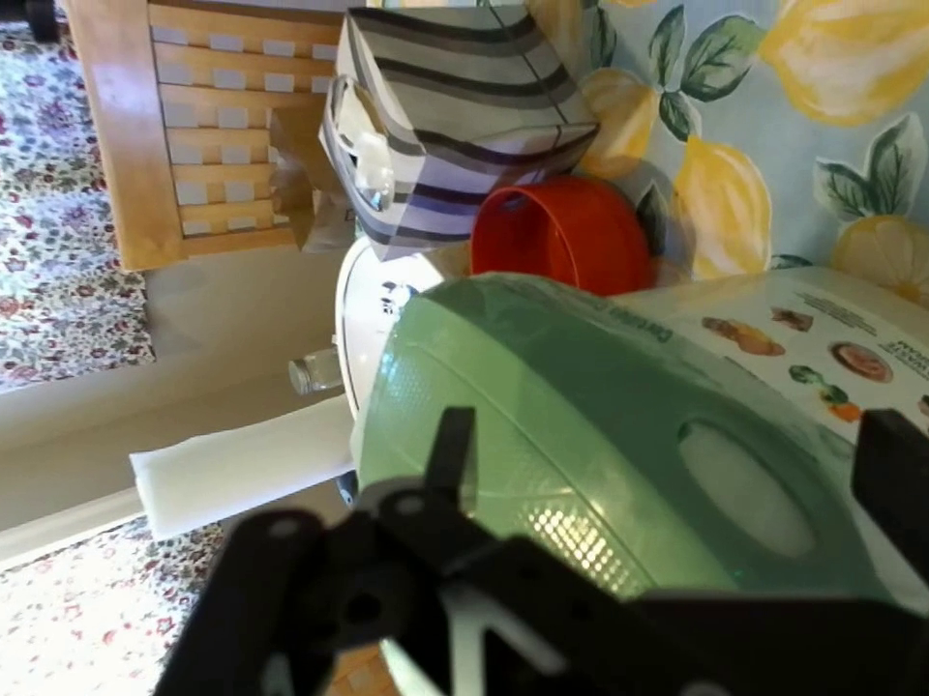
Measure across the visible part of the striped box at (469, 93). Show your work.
Physical span: about 16.2 cm
Edges: (331, 163), (555, 51)
Span in the image = sqrt((555 - 331)^2 + (163 - 51)^2) = 250 px
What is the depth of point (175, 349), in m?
1.965
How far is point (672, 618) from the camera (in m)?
0.091
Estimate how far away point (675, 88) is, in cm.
39.9
